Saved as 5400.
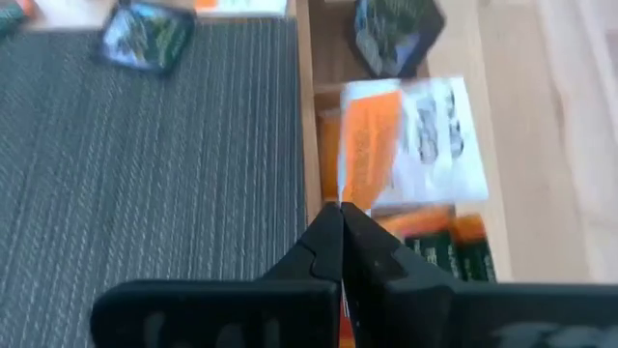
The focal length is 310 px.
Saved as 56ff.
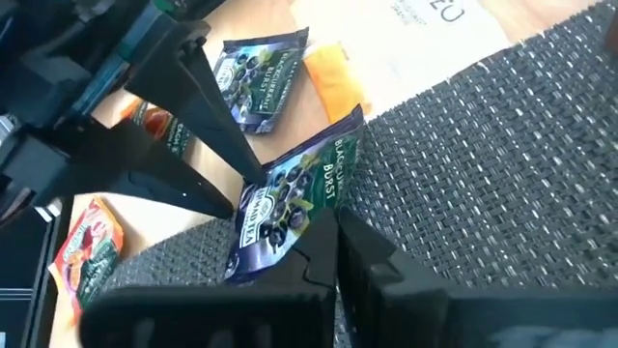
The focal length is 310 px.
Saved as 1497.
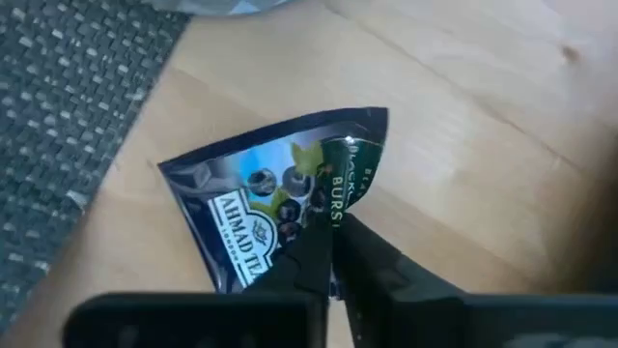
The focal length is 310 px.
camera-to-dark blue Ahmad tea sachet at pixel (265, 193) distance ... 10.4 centimeters
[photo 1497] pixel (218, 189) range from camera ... 10.3 centimeters
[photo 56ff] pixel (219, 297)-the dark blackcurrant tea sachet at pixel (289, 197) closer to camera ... Pixel (219, 297)
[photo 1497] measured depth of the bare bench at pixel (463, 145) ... 11.2 centimeters
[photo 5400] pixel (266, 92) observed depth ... 24.8 centimeters
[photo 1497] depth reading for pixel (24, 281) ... 9.7 centimeters
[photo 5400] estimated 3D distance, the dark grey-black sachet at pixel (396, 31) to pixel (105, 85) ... 23.4 centimeters
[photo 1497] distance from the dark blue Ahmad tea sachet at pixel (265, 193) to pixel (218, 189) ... 1.5 centimeters
